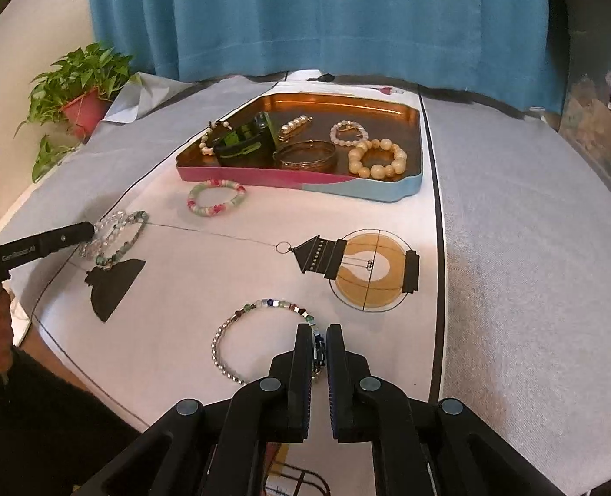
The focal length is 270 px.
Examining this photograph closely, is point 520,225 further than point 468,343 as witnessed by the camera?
Yes

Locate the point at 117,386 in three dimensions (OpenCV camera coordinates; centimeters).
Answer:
(-11.1, 7.8, 11.1)

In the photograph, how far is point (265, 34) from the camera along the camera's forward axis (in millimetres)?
473

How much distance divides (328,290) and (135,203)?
22.6 cm

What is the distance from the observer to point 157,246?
7.45 inches

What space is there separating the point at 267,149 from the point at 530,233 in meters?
0.26

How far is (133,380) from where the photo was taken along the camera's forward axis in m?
0.12

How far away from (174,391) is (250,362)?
0.149 ft

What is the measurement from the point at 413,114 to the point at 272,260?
317 millimetres

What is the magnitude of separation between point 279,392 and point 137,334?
0.387ft

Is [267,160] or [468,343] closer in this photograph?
[468,343]

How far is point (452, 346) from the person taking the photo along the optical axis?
0.385ft

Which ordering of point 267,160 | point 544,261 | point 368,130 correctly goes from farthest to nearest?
point 368,130 → point 267,160 → point 544,261

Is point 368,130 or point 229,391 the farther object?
point 368,130

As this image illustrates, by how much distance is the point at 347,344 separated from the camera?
0.415 feet

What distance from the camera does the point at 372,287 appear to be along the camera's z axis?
149 millimetres

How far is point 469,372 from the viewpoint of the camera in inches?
4.16

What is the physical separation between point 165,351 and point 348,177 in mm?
171

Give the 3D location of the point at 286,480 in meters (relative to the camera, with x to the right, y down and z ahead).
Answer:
(-0.009, 0.097, 0.081)

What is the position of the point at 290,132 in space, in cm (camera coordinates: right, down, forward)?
(-1.9, -14.4, 31.2)

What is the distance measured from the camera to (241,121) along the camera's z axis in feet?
1.16

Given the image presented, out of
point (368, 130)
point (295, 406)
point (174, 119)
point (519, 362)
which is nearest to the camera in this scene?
point (295, 406)

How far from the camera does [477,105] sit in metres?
0.44
